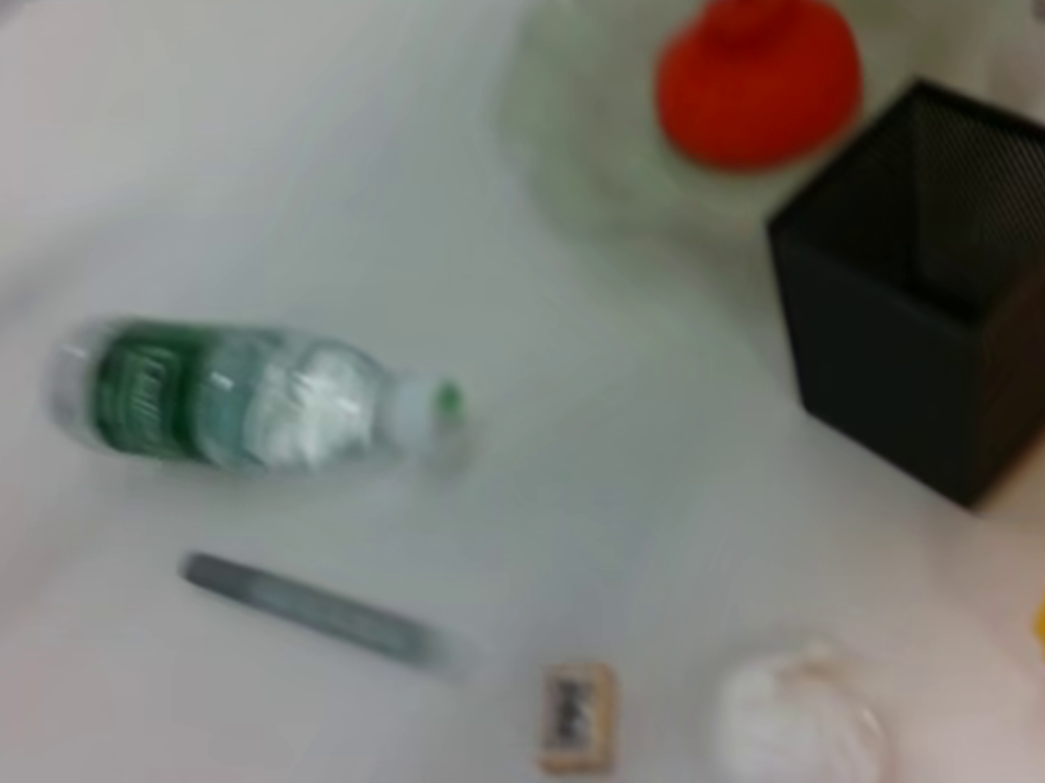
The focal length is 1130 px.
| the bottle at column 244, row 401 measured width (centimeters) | 6 |
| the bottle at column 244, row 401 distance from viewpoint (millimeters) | 432 |
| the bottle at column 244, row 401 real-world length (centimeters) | 17 |
